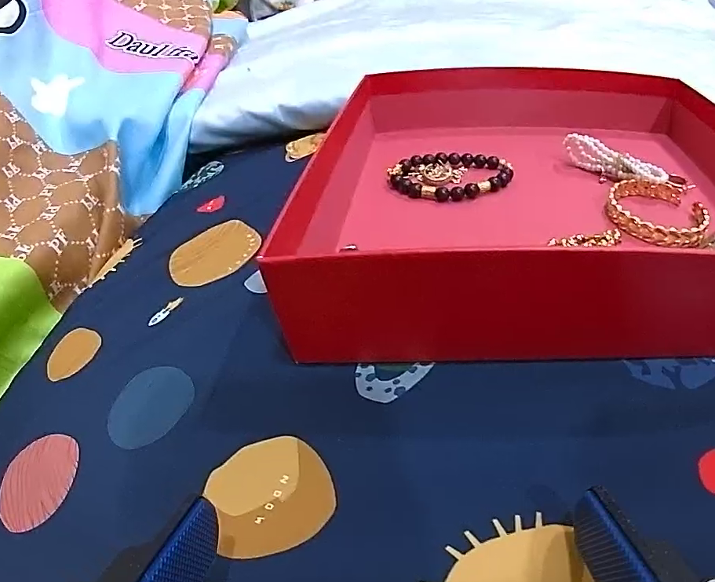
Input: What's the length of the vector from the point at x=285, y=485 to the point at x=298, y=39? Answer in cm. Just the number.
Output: 60.4
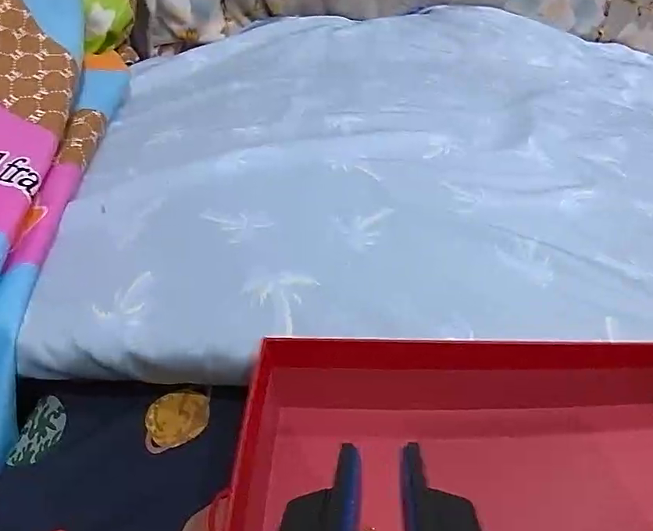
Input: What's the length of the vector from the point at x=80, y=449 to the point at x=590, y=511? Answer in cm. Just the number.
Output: 26.1
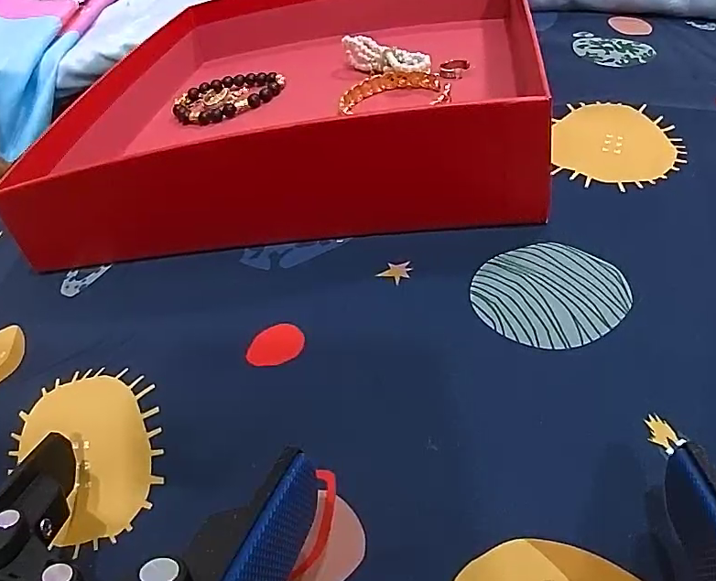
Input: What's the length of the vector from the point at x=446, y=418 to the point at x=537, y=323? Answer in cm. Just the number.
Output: 4.1
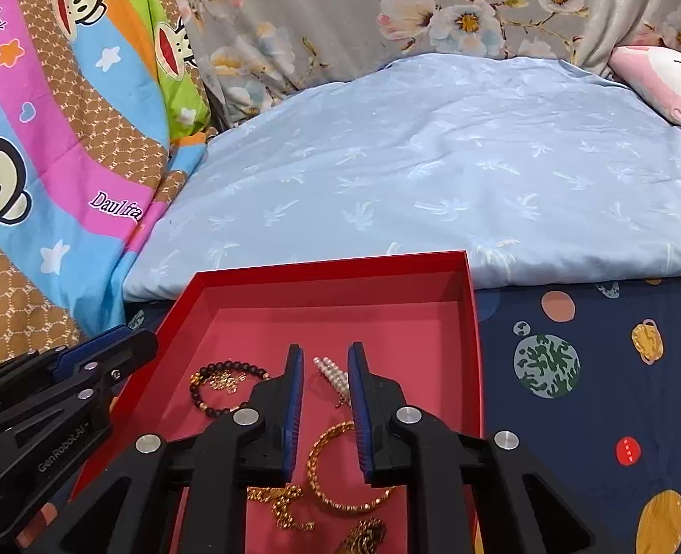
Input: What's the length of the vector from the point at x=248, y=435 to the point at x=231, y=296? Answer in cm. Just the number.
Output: 23.2
